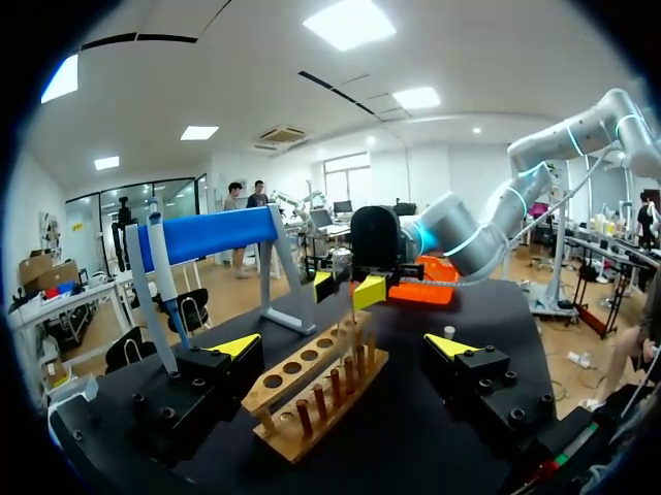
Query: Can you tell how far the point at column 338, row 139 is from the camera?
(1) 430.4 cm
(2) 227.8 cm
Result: (1)
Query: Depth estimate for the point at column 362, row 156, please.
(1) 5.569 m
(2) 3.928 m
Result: (1)
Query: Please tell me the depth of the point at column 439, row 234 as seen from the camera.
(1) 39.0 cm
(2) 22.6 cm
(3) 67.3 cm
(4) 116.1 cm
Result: (1)
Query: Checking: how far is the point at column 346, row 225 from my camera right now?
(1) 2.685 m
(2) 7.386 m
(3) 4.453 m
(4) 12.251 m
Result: (1)
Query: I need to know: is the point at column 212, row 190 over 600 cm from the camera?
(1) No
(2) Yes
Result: (1)
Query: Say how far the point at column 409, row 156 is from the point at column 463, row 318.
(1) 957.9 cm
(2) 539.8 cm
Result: (2)
